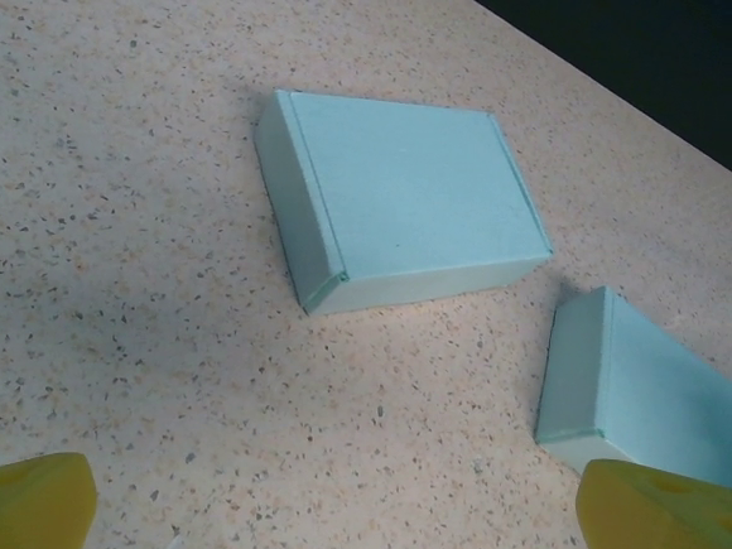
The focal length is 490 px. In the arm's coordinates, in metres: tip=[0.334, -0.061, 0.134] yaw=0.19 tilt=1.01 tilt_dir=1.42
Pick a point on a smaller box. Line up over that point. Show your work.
Smaller box: pixel (644, 380)
Going straight down, the gripper lands at: (190, 512)
Error right in the picture ≈ 0.241 m
Error up in the picture ≈ 0.075 m
Picture right, in the arm's axes = (cos(yaw), sin(yaw)) = (cos(0.19), sin(0.19)) = (0.982, 0.189)
Picture up, in the arm's axes = (-sin(yaw), cos(yaw)) = (-0.189, 0.982)
Move = error right × picture right + error up × picture up = 0.241 × (0.982, 0.189) + 0.075 × (-0.189, 0.982) = (0.222, 0.119) m
Goal = tip + move = (0.334, -0.061) + (0.222, 0.119) = (0.556, 0.058) m
Length of the move = √(0.222² + 0.119²) = 0.252 m
Already lined up (within 0.02 m)? 0.252 ≥ 0.02, so no
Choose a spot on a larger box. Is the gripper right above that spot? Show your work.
Larger box: pixel (404, 203)
Going straight down, the gripper lands at: (190, 512)
Error right in the picture ≈ 0.079 m
Error up in the picture ≈ 0.144 m
Picture right, in the arm's axes = (cos(yaw), sin(yaw)) = (cos(0.19), sin(0.19)) = (0.982, 0.189)
Picture up, in the arm's axes = (-sin(yaw), cos(yaw)) = (-0.189, 0.982)
Move = error right × picture right + error up × picture up = 0.079 × (0.982, 0.189) + 0.144 × (-0.189, 0.982) = (0.050, 0.156) m
Goal = tip + move = (0.334, -0.061) + (0.050, 0.156) = (0.384, 0.095) m
Length of the move = √(0.050² + 0.156²) = 0.164 m
Lined up (within 0.02 m)? 0.164 ≥ 0.02, so no
